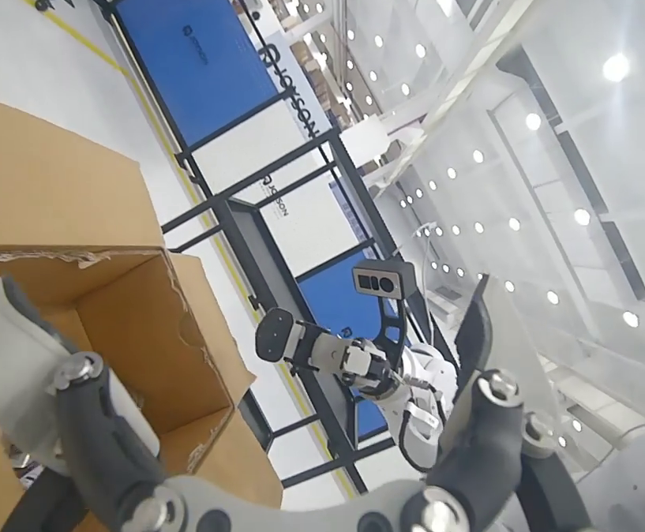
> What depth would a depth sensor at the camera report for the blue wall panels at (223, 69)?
305 centimetres
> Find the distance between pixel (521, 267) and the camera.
631 centimetres
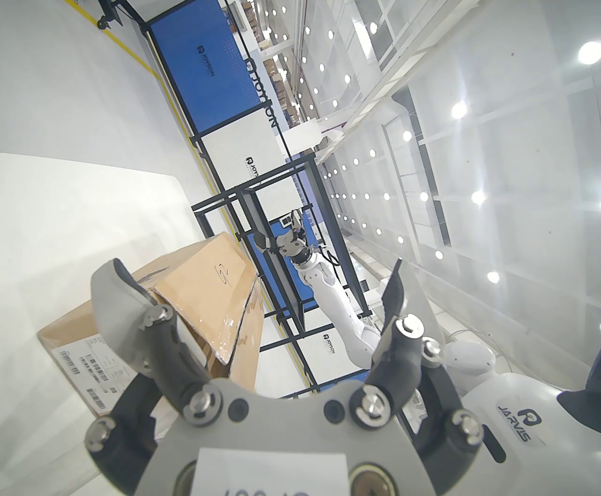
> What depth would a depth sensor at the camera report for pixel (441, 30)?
317 centimetres
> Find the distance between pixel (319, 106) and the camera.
556 centimetres
